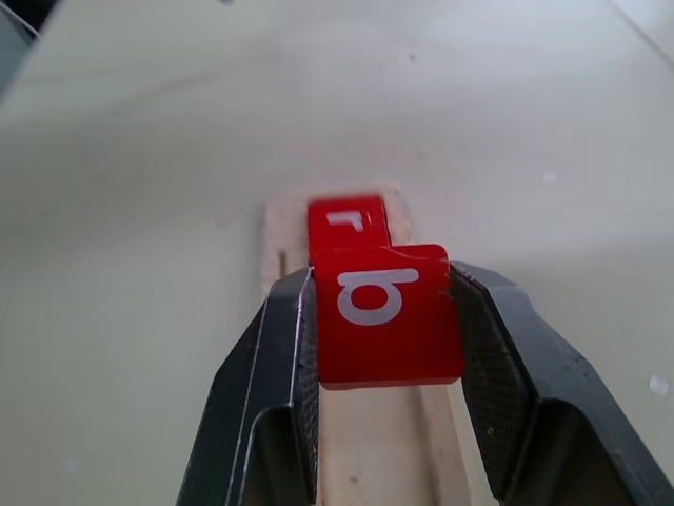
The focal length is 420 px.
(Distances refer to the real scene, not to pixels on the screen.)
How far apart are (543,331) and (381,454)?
0.077 meters

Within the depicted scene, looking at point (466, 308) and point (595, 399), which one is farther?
point (466, 308)

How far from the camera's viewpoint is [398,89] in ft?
0.748

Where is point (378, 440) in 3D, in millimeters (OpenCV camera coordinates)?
(14, 57, 126)

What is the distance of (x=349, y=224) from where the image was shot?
0.165m

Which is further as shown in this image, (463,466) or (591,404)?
(463,466)

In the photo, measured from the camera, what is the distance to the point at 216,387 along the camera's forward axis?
0.206 ft

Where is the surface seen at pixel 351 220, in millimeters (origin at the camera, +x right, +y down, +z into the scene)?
(8, -13, 167)

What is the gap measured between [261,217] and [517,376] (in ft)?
0.454

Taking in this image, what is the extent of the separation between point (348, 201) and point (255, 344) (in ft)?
0.366

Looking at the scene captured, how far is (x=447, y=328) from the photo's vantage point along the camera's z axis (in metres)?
0.090

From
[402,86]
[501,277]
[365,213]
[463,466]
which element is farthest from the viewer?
[402,86]

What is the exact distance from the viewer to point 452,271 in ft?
0.310

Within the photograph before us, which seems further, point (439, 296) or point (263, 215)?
point (263, 215)

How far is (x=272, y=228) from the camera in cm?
17.3

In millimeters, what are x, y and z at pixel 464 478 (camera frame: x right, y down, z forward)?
(39, 65, 119)

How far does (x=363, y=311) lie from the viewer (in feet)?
0.307

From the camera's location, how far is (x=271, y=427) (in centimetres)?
5.9

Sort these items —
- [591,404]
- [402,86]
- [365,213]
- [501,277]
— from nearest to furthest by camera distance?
[591,404]
[501,277]
[365,213]
[402,86]

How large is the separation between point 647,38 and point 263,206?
245mm

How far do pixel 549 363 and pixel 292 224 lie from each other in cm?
12.6

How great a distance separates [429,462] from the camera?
0.400ft

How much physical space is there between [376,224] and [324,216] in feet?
0.069
